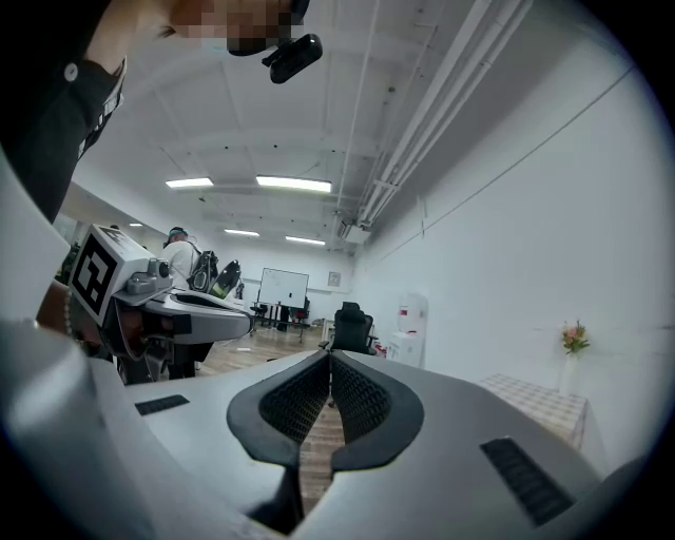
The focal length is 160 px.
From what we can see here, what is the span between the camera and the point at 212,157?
7.797 ft

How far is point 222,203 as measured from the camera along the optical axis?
152.01 inches

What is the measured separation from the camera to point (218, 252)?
16.033 ft

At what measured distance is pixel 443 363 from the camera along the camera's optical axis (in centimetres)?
117.9

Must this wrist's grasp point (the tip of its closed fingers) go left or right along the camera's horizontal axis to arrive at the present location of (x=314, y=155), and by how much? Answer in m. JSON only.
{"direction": "left", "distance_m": 0.352}

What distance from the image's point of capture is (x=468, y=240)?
3.698ft

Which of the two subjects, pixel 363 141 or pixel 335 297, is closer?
pixel 363 141

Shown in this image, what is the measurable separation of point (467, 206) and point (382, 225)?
91.80 inches

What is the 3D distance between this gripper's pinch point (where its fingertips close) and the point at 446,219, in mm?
1882

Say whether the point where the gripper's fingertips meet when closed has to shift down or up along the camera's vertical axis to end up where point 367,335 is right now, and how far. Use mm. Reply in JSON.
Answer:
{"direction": "down", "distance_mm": 778}

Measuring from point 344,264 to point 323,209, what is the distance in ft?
6.896

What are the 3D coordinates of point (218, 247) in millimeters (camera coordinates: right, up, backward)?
(-4138, 882, -4906)

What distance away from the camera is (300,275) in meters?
4.029

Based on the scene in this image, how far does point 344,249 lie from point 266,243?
271.1 centimetres

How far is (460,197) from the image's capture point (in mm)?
1228

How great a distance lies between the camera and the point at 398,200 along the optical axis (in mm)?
2700

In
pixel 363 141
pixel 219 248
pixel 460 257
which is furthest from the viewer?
pixel 219 248

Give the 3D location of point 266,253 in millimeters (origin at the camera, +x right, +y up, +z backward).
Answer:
(-2327, 623, -5128)

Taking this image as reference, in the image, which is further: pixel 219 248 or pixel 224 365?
pixel 219 248

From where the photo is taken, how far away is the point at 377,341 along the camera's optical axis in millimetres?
2711

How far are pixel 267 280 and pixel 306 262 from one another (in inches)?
68.28

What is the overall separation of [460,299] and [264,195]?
405.3cm

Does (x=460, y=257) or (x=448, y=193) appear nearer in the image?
(x=460, y=257)

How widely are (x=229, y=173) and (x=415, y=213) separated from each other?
12.657 feet

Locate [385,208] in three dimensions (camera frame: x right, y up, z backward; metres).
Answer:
(1.124, 1.416, -3.299)

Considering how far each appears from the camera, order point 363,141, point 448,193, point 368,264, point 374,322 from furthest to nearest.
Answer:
1. point 368,264
2. point 374,322
3. point 363,141
4. point 448,193

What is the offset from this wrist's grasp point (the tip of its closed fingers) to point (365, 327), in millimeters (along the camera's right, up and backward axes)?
(408, -677, -1894)
